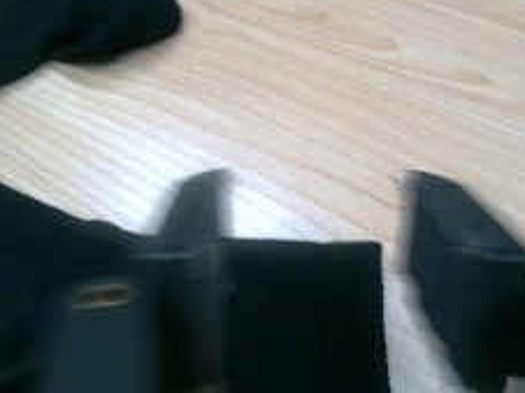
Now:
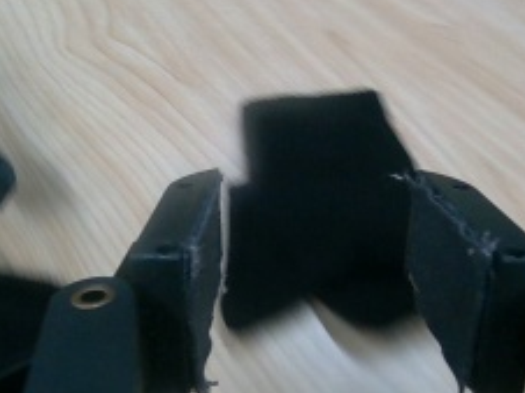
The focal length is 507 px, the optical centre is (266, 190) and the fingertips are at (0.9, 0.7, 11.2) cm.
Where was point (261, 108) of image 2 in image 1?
out of view
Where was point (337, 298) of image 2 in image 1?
[72, 57]
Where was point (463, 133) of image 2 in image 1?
out of view
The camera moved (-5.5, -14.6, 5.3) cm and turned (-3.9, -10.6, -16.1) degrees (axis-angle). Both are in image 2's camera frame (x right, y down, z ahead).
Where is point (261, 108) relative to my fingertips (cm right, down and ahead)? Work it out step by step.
Match in image 1: out of view, so can't triangulate
Estimated depth ~ 25.5 cm
Right of the camera = (x - centre x) * depth / focal length = (261 - 266) * 25.5 / 507 = -0.3 cm
Down from the camera = (y - centre y) * depth / focal length = (108 - 190) * 25.5 / 507 = -4.1 cm
Offset = (right, down, depth) - fingertips = (-0.3, -4.1, 25.5) - (0.9, 0.7, 11.2) = (-1.2, -4.8, 14.3) cm
Between the fingers? no
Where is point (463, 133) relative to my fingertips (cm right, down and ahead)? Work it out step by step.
Match in image 1: out of view, so can't triangulate
Estimated depth ~ 25.7 cm
Right of the camera = (x - centre x) * depth / focal length = (463 - 266) * 25.7 / 507 = 10.0 cm
Down from the camera = (y - centre y) * depth / focal length = (133 - 190) * 25.7 / 507 = -2.9 cm
Offset = (right, down, depth) - fingertips = (10.0, -2.9, 25.7) - (0.9, 0.7, 11.2) = (9.1, -3.6, 14.5) cm
Between the fingers? no
